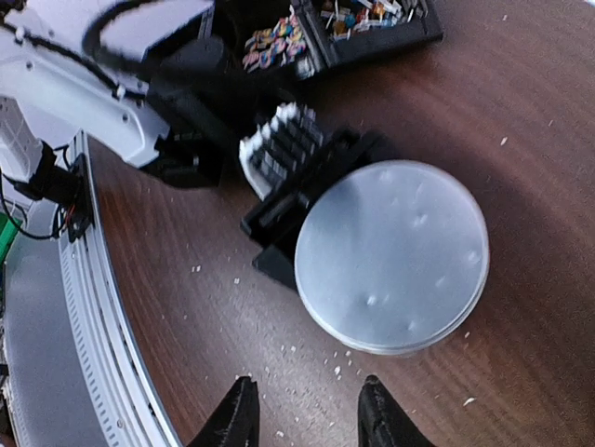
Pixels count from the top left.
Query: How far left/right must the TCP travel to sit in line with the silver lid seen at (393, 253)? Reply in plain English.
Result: 3.6 centimetres right, approximately.
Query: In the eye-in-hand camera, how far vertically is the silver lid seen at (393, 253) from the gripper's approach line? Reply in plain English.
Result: Moving 2.4 centimetres up aligns it.
